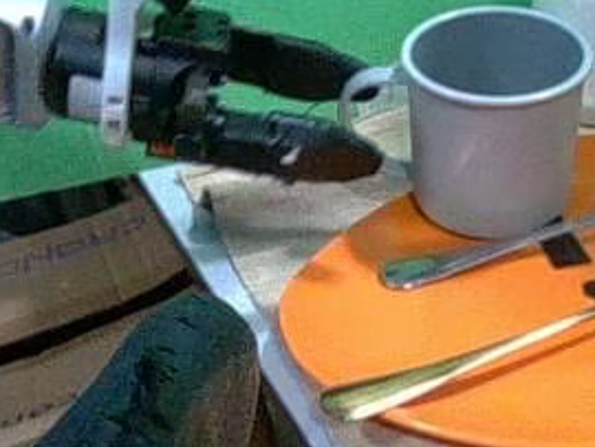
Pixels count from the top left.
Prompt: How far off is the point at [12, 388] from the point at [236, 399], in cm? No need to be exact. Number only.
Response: 61

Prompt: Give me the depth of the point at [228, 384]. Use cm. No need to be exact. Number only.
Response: 9

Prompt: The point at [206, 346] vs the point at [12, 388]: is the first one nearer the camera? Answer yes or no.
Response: Yes

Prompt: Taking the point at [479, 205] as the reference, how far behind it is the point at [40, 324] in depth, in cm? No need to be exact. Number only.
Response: 37

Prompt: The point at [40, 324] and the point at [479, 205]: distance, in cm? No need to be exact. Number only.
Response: 48

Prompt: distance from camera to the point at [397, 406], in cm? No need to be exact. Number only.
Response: 30

